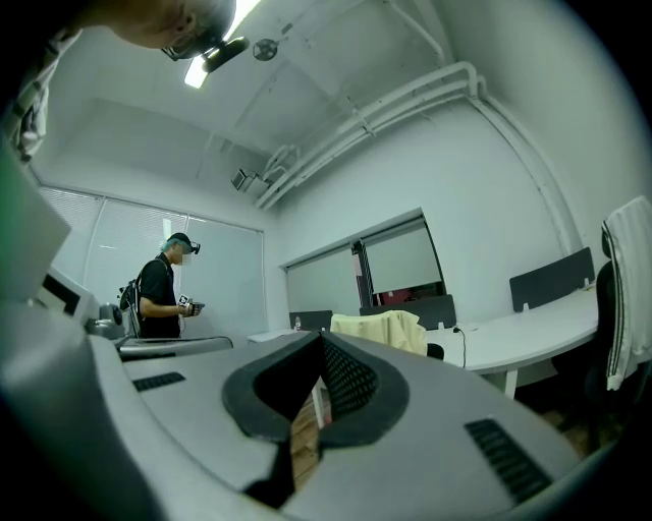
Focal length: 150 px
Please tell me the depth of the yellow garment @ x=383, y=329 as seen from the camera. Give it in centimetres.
About 44.3 centimetres.

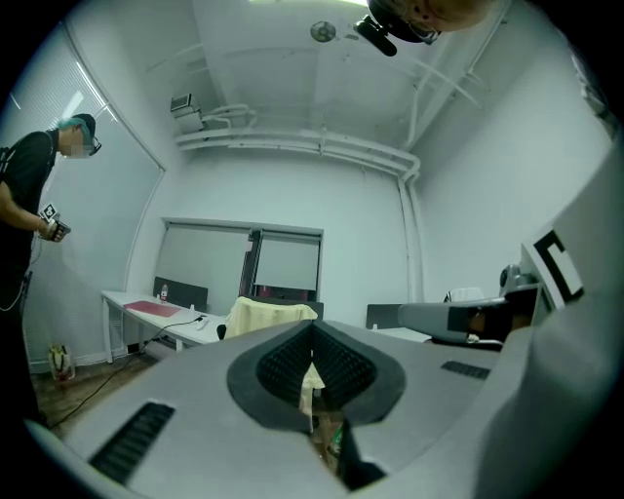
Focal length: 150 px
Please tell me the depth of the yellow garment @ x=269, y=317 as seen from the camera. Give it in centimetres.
About 48.0 centimetres.

